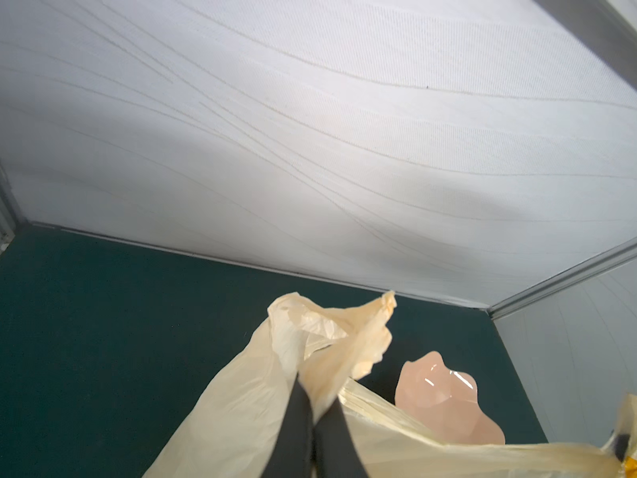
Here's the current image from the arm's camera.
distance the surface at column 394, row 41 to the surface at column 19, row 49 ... 35 centimetres
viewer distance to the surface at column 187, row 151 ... 33 centimetres
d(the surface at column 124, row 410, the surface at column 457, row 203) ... 58 centimetres
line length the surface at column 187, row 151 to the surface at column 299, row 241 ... 24 centimetres
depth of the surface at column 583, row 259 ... 63 centimetres
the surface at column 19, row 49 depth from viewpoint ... 24 centimetres
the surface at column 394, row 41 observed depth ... 26 centimetres
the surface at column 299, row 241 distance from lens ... 51 centimetres
